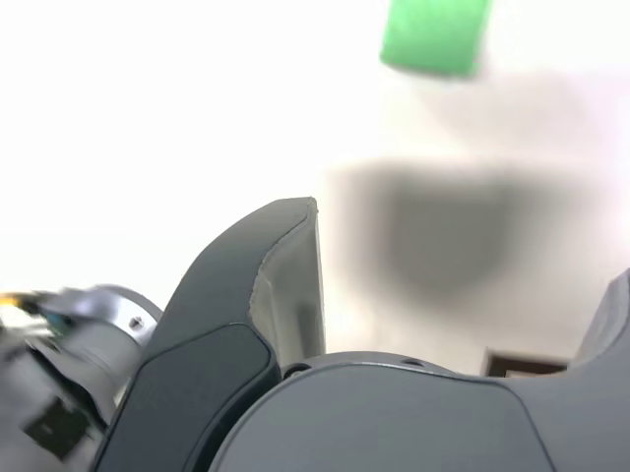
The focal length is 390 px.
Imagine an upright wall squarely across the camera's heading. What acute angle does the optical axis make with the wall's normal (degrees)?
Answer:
60°
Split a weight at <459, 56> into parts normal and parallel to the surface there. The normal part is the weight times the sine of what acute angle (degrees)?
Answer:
89°
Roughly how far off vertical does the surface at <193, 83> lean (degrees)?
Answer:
90°
